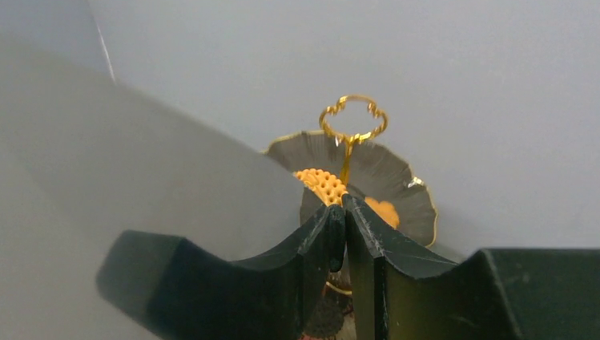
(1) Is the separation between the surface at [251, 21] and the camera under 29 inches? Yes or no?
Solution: yes
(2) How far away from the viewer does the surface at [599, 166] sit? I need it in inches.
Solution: 14.4
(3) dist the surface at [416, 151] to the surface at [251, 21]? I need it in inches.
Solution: 11.7
